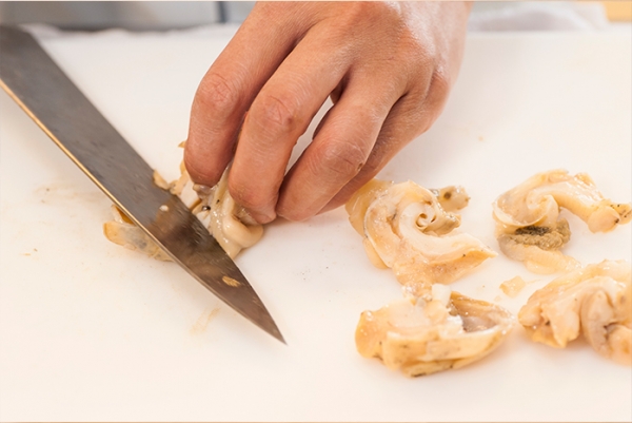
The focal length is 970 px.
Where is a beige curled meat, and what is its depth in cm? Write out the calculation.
Pixel: (433, 331)
Edges: (357, 340), (513, 323)
Span in the image = sqrt((513 - 357)^2 + (340 - 323)^2) = 157 px
Actual span: about 5.9 cm
Depth = focal length * actual span / span in the image = 970 * 5.9 / 157 = 36.5 cm
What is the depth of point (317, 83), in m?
0.402
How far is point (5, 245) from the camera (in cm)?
43.4
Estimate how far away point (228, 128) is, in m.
0.414
